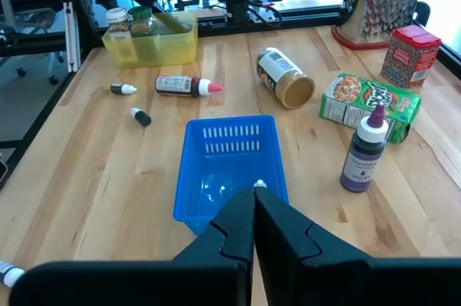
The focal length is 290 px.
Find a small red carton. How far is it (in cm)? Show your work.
Position in the image: (413, 49)
Endpoints: (388, 49), (431, 64)
Apparent span = sqrt((431 - 388)^2 + (64 - 49)^2) = 46 px
Real span: about 7.0 cm
Distance = focal length * real span / apparent span = 290 * 7.0 / 46 = 44.1 cm
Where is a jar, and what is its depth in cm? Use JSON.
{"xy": [116, 14], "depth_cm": 55.1}
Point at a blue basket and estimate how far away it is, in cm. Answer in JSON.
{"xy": [230, 152], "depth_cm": 41.2}
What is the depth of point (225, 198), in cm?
36.4
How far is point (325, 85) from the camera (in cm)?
52.0
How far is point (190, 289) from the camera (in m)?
0.036
